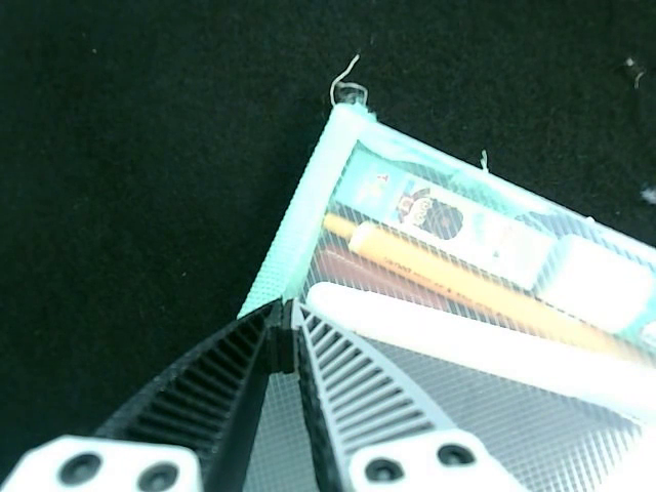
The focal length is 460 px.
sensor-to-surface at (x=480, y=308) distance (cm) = 16.1
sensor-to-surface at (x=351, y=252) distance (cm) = 16.4
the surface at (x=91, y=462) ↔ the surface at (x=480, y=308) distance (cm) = 12.7
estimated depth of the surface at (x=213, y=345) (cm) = 10.7
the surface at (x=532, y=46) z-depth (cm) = 16.9
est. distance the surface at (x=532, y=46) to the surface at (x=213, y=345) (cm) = 15.1
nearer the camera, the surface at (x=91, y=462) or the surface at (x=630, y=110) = surface at (x=91, y=462)
